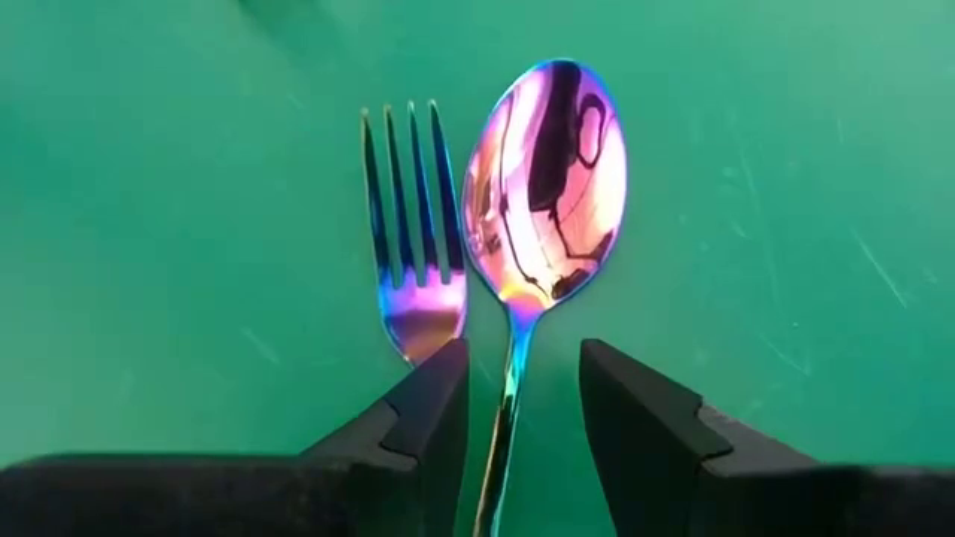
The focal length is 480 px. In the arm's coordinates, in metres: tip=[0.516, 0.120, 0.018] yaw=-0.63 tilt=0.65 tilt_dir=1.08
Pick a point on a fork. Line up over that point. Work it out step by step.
Fork: pixel (424, 305)
Where the gripper would land: (528, 356)
Gap right in the picture ≈ -0.025 m
Gap up in the picture ≈ 0.013 m
Picture right, in the arm's axes = (cos(yaw), sin(yaw)) = (cos(-0.63), sin(-0.63)) = (0.808, -0.589)
Picture up, in the arm's axes = (-sin(yaw), cos(yaw)) = (0.589, 0.808)
Move = gap right × picture right + gap up × picture up = -0.025 × (0.808, -0.589) + 0.013 × (0.589, 0.808) = (-0.013, 0.025) m
Target = tip + move = (0.516, 0.120) + (-0.013, 0.025) = (0.503, 0.145) m
Length of the move = √((-0.013)² + 0.025²) = 0.028 m
Lined up before moving (within 0.02 m)? 0.028 ≥ 0.02, so no
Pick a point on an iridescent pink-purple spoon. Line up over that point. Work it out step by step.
Iridescent pink-purple spoon: pixel (545, 164)
Where the gripper would land: (528, 356)
Gap right in the picture ≈ 0.005 m
Gap up in the picture ≈ 0.046 m
Picture right, in the arm's axes = (cos(yaw), sin(yaw)) = (cos(-0.63), sin(-0.63)) = (0.808, -0.589)
Picture up, in the arm's axes = (-sin(yaw), cos(yaw)) = (0.589, 0.808)
Move = gap right × picture right + gap up × picture up = 0.005 × (0.808, -0.589) + 0.046 × (0.589, 0.808) = (0.031, 0.034) m
Target = tip + move = (0.516, 0.120) + (0.031, 0.034) = (0.547, 0.154) m
Length of the move = √(0.031² + 0.034²) = 0.046 m
Lined up before moving (within 0.02 m)? 0.046 ≥ 0.02, so no
